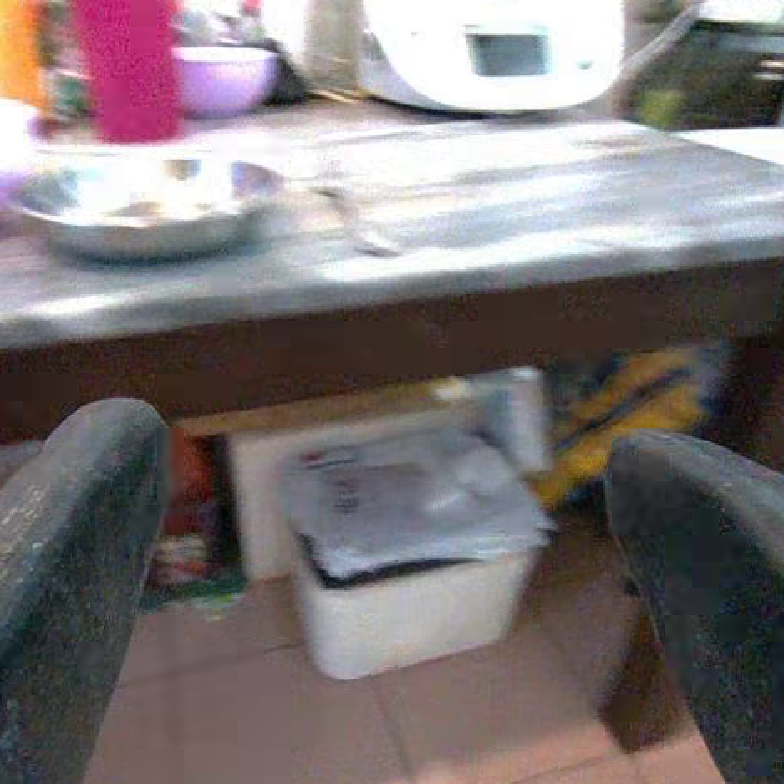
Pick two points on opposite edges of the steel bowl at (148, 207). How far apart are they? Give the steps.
Physical size: about 14.2 cm
Endpoints: (17, 207), (268, 207)
Apparent size = 268 - 17 = 251 px
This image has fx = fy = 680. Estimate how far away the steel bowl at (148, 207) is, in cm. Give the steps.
Distance = focal length * physical size / apparent size = 680 * 14.2 / 251 = 38.5 cm
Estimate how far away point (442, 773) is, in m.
0.858
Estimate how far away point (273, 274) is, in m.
0.368
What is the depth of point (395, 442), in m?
0.999
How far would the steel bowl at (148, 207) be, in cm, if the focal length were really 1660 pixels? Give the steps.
Distance = focal length * physical size / apparent size = 1660 * 14.2 / 251 = 93.9 cm
